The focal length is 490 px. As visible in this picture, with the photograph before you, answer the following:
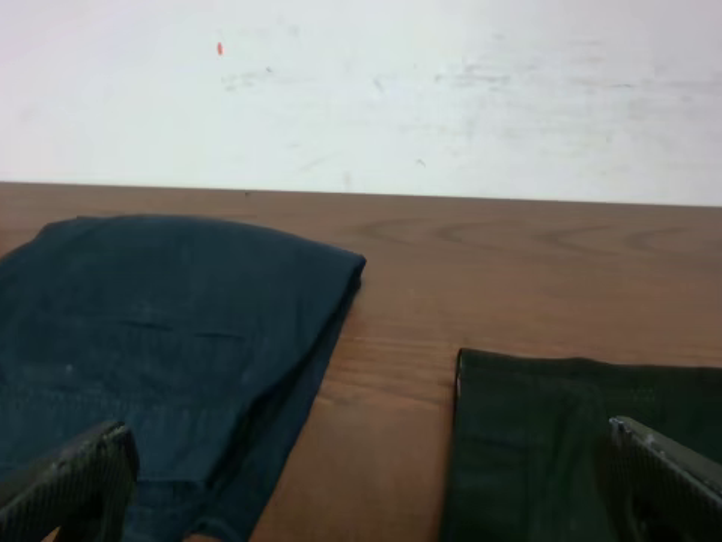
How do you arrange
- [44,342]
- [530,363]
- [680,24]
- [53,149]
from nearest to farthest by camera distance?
[44,342], [530,363], [680,24], [53,149]

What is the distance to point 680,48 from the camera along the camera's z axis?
0.50 m

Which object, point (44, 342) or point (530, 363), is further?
point (530, 363)

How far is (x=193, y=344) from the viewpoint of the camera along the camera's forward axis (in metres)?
0.31

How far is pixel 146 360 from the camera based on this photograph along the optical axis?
0.29 metres

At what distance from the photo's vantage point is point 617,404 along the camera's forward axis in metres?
0.31

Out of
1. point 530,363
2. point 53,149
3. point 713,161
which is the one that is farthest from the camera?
point 53,149

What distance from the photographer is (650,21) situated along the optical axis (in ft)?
1.60

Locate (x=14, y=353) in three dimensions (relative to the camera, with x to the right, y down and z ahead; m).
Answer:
(-0.209, 0.049, 0.295)

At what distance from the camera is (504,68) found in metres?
0.52

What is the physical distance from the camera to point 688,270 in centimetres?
46.5

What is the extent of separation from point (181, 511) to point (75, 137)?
518 mm

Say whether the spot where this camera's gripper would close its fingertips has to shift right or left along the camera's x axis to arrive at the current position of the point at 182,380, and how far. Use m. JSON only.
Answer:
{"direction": "left", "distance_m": 0.104}

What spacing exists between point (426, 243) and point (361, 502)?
0.970 ft

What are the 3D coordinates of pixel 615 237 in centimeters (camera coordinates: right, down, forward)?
(27.7, -3.7, 52.2)

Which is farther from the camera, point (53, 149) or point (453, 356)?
point (53, 149)

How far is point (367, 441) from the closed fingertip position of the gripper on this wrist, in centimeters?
21.0

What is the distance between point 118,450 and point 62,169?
0.64 meters

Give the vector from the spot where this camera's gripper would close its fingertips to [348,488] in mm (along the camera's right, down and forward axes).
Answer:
(-8, 85, 172)

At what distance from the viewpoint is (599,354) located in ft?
1.18

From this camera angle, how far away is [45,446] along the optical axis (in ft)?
0.83

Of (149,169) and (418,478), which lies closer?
(418,478)

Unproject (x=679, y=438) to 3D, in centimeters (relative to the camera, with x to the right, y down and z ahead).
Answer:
(19.1, 10.1, 28.7)

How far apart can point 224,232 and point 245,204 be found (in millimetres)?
185

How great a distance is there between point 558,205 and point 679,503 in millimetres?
566

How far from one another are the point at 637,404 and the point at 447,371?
0.12 metres

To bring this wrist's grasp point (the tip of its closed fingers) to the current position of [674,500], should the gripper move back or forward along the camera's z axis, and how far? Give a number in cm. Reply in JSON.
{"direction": "back", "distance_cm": 2.3}
